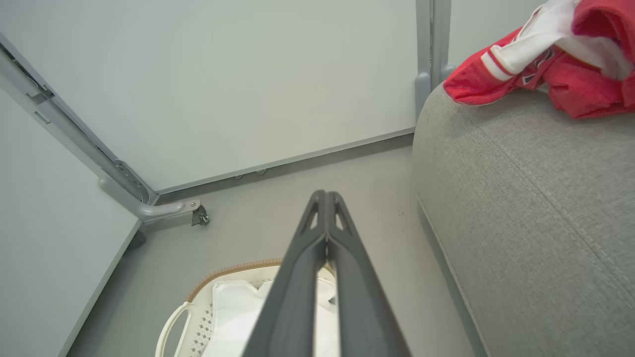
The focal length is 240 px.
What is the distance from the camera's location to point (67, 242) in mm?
584

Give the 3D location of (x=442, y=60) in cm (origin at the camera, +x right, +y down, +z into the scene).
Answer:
(32.1, -35.5, 61.5)

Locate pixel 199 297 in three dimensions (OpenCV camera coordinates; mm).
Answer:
(-233, 197, 465)

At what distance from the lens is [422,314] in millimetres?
467

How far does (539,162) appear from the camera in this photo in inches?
8.69

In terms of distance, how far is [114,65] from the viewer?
610 mm

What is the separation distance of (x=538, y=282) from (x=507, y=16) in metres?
0.67

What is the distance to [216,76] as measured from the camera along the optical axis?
2.095 ft

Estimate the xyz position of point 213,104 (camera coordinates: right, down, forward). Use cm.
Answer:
(-30.4, -26.7, 69.0)

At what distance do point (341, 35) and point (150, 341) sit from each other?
0.90 meters

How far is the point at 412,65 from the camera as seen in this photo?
24.66 inches

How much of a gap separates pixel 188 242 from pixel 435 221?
0.75 m

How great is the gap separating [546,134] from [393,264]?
0.39m

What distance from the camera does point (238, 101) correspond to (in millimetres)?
685

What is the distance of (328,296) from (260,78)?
1.867 feet

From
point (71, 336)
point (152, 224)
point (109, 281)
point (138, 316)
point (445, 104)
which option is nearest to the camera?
point (445, 104)

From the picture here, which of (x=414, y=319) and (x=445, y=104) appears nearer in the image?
(x=445, y=104)

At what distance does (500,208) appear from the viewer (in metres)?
0.24

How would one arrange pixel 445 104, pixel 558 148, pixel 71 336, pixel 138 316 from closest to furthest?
1. pixel 558 148
2. pixel 445 104
3. pixel 71 336
4. pixel 138 316

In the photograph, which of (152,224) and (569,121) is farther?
(152,224)

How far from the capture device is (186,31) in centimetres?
56.5

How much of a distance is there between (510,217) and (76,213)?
925 millimetres
